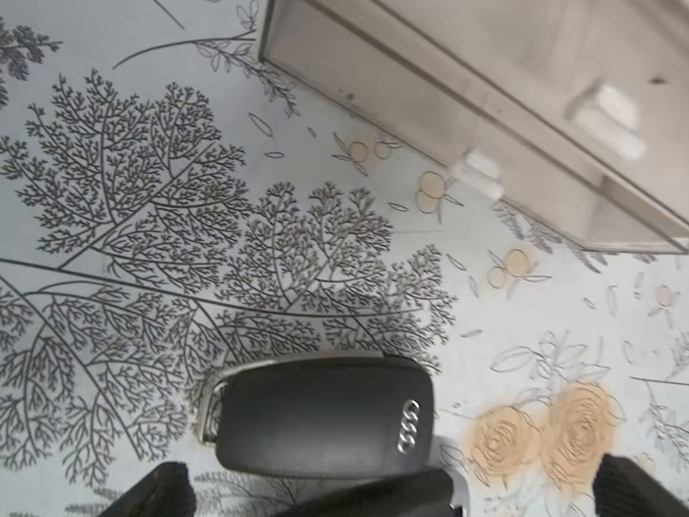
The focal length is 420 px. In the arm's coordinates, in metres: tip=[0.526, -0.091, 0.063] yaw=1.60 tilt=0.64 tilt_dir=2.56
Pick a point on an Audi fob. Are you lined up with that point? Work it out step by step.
Audi fob: pixel (318, 416)
Where the gripper would land if it went straight down: (344, 425)
Gap right in the image ≈ -0.008 m
Gap up in the image ≈ 0.004 m
Image right, in the arm's axes = (cos(yaw), sin(yaw)) = (cos(1.60), sin(1.60)) = (-0.029, 1.000)
Image up, in the arm's axes = (-sin(yaw), cos(yaw)) = (-1.000, -0.029)
Move = gap right · image right + gap up · image up = -0.008 · (-0.029, 1.000) + 0.004 · (-1.000, -0.029) = (-0.004, -0.008) m
New position = tip + move = (0.526, -0.091) + (-0.004, -0.008) = (0.522, -0.099) m
Length of the move = √((-0.004)² + (-0.008)²) = 0.009 m
Lined up (within 0.02 m)? 0.009 < 0.02, so yes
